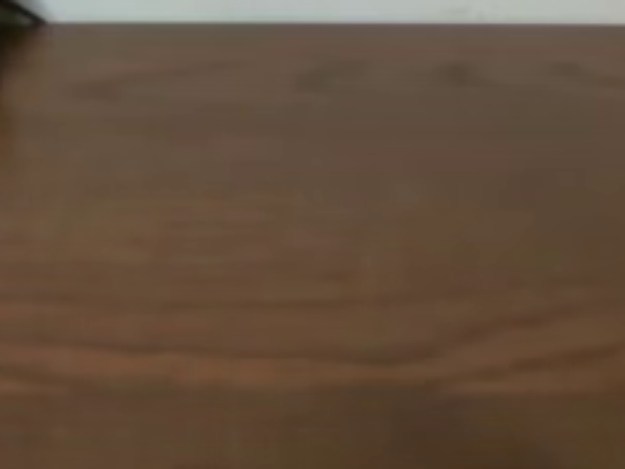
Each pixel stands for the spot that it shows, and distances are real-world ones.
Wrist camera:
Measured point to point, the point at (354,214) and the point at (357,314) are 7.1 centimeters apart.
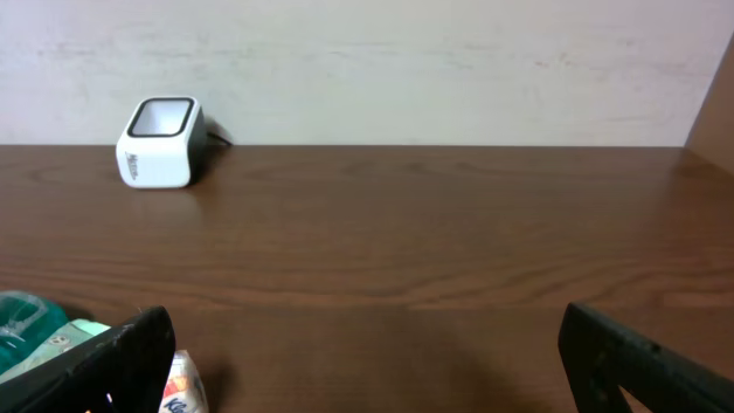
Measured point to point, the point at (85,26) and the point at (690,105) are 90.2 centimeters apart.
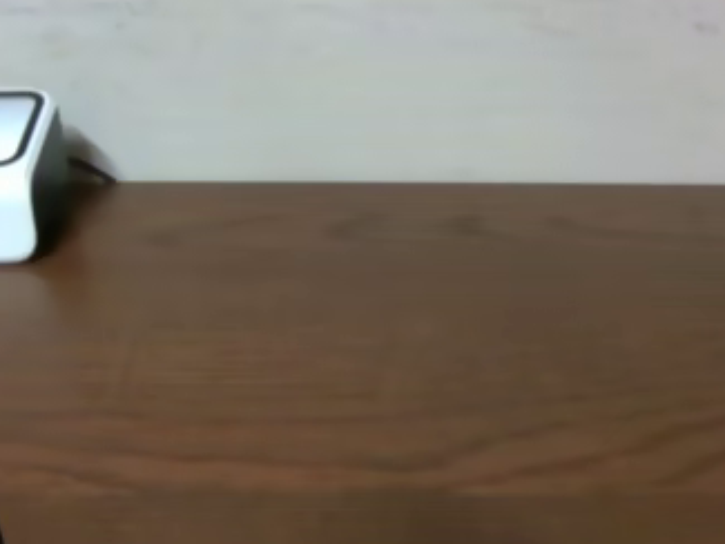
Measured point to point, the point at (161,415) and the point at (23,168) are 21.2 centimeters apart.
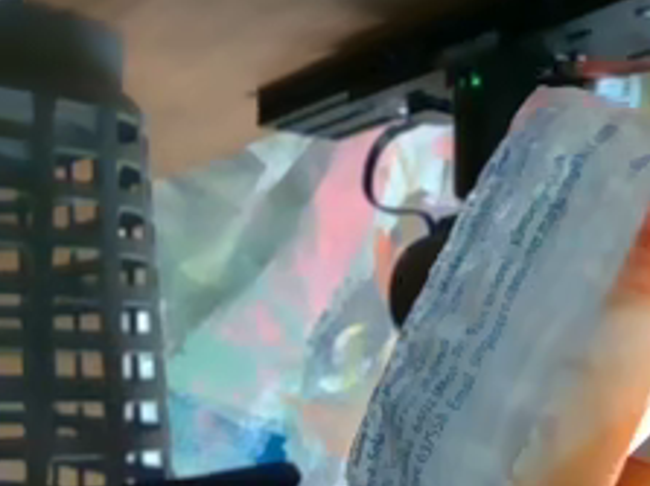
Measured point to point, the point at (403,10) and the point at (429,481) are 37.1 centimeters apart.
